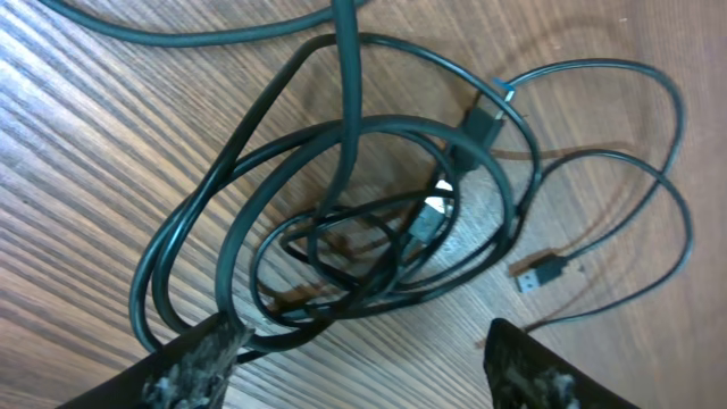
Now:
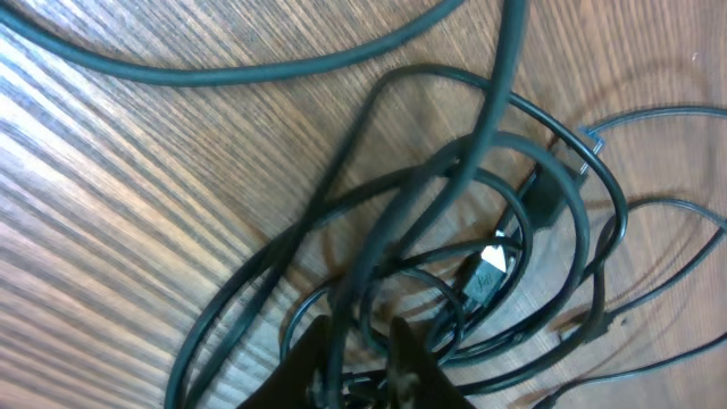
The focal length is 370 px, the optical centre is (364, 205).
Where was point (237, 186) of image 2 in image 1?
[221, 132]
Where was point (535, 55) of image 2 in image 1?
[471, 19]
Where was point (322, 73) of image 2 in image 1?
[282, 36]
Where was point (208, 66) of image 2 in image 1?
[191, 31]
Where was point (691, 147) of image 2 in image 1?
[629, 103]
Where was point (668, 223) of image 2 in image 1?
[614, 175]
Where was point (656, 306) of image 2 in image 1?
[611, 254]
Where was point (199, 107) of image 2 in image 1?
[187, 65]
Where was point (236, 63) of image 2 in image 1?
[214, 28]
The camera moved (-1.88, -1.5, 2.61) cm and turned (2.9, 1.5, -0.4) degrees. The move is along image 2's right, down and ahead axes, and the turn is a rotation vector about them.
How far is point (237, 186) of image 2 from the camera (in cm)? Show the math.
Same point in image 1: (221, 132)
Lens distortion: small
Without the rotation = (221, 132) rotated by (-2.9, -1.5, 0.4) degrees = (212, 150)
Disparity in y = 150 - 186 = -36 px
Pixels from centre = 150 - 205 = -55 px
Depth = (focal length * move down - pixels from centre * move ahead) / disparity = (370 * (-1.5) - (-55) * 2.61) / (-36) = (-555 - (-143.55)) / (-36) = -411.45 / (-36) = 11.4 cm
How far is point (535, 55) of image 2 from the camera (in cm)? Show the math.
Same point in image 1: (471, 19)
Lens distortion: small
Without the rotation = (471, 19) rotated by (-2.9, -1.5, 0.4) degrees = (459, 44)
Disparity in x = 459 - 535 = -76 px
Pixels from centre = 459 - 364 = 95 px
Depth = (focal length * move right - pixels from centre * move ahead) / disparity = (370 * (-1.88) - 95 * 2.61) / (-76) = (-695.6 - 247.95) / (-76) = -943.55 / (-76) = 12.4 cm
